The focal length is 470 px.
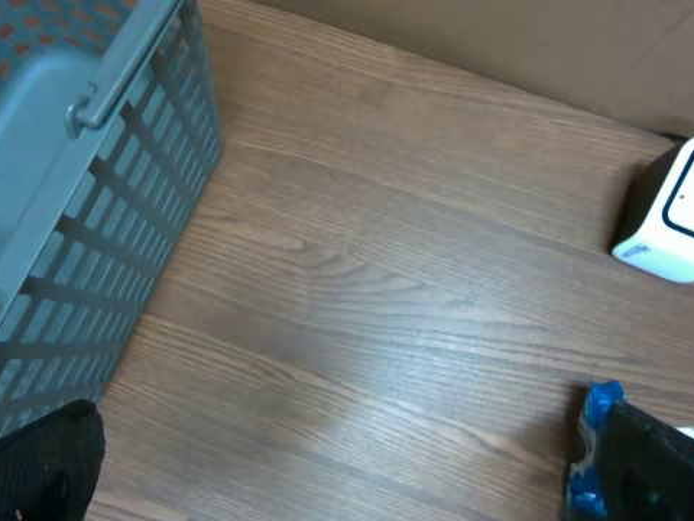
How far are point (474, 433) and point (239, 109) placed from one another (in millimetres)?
419

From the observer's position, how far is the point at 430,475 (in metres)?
0.449

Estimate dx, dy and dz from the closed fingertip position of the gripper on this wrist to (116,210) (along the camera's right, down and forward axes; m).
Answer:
(-0.145, -0.066, 0.201)

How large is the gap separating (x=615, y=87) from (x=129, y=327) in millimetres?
543

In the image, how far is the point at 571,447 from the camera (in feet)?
1.509

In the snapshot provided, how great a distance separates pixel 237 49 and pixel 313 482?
18.41 inches

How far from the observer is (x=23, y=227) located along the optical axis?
207 millimetres

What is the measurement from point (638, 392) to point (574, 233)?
0.174m

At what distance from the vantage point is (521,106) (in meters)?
0.534

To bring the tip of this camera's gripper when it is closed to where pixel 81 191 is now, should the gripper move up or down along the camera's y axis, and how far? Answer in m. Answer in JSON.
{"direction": "up", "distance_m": 0.071}

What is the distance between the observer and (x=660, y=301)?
496 mm

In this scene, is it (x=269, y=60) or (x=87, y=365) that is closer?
(x=87, y=365)

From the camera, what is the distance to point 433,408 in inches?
18.16

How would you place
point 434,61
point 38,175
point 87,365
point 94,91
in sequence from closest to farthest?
point 94,91, point 87,365, point 38,175, point 434,61

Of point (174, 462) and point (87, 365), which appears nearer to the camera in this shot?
point (87, 365)

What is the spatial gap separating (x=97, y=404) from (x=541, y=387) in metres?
0.436

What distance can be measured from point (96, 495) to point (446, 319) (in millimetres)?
374

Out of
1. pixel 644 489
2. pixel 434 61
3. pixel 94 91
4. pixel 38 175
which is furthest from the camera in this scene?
pixel 434 61

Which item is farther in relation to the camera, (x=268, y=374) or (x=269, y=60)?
(x=269, y=60)

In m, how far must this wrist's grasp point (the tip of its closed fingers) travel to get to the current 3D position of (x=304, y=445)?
0.384

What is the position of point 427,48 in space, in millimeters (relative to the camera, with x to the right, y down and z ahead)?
(91, -240, 532)

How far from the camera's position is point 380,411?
1.505 ft

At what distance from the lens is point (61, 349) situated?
29.9 cm

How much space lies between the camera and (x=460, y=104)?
531 millimetres

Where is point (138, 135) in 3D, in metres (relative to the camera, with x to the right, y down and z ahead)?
(-0.128, -0.076, 0.286)

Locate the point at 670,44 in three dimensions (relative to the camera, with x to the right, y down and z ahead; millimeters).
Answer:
(295, -197, 426)

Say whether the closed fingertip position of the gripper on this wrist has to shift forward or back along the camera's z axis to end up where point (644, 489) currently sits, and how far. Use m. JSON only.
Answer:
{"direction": "back", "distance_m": 0.020}
